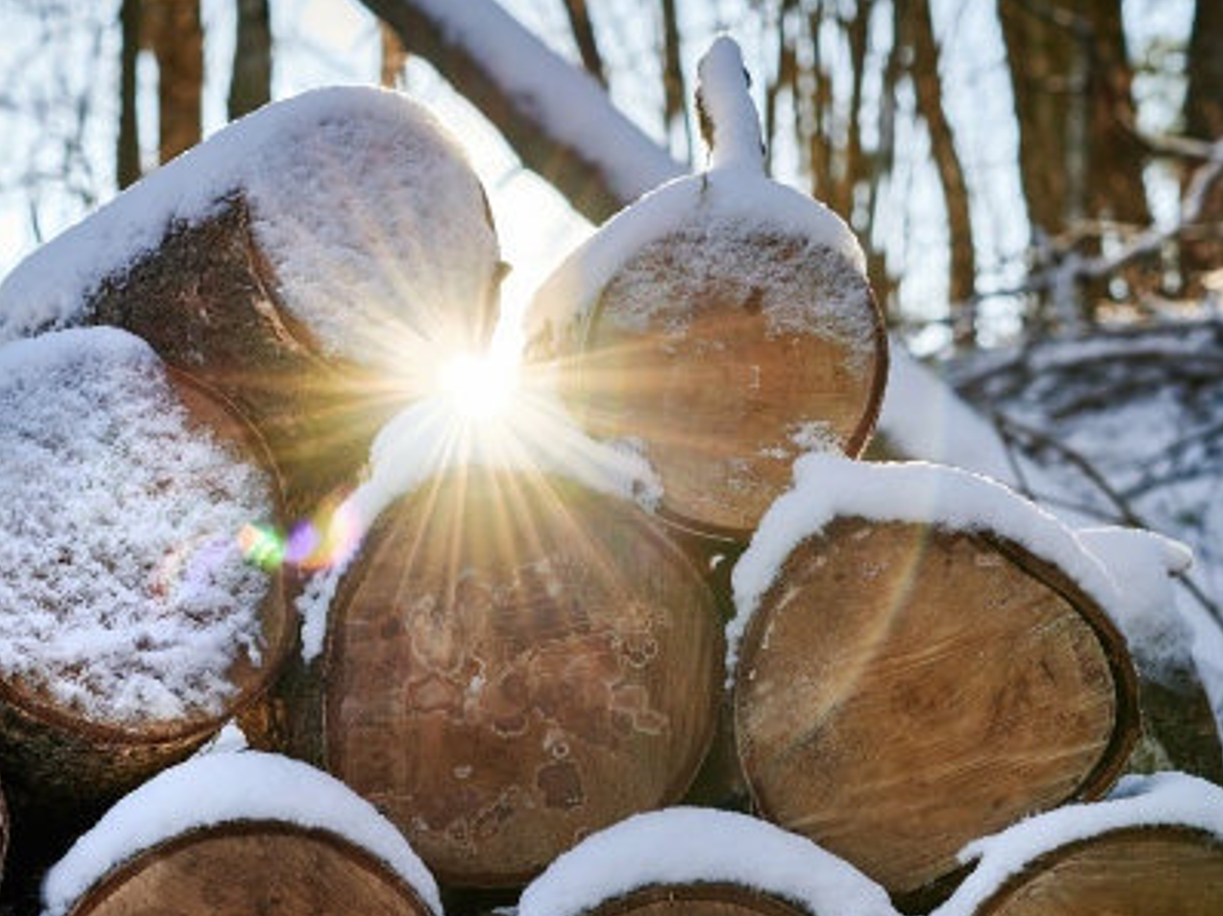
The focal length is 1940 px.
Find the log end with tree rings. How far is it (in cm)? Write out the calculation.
Location: (99, 564)
Edge pixels: (81, 330), (112, 791)
Size in pixels = sqrt((112 - 81)^2 + (791 - 330)^2) = 462 px
Real size: about 37.8 cm
Distance = focal length * real size / size in pixels = 1940 * 37.8 / 462 = 158.7 cm
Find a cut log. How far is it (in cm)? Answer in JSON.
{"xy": [287, 268], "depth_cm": 170.9}
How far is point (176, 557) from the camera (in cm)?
160.8
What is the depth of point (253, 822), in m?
1.48
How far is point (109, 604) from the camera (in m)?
1.57
